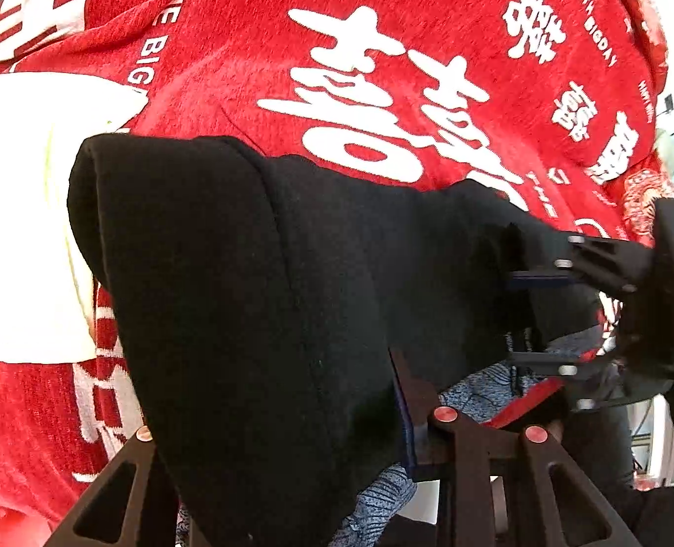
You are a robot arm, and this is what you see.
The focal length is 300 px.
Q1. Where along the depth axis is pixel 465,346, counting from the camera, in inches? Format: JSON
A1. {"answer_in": 8}

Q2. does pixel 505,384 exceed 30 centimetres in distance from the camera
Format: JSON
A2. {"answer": false}

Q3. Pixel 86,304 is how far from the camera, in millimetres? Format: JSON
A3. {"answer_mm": 147}

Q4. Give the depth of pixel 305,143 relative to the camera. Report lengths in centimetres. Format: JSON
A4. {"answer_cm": 25}

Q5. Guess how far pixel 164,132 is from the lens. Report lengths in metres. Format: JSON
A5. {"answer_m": 0.22}

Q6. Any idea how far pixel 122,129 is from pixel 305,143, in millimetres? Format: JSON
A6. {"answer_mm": 181}

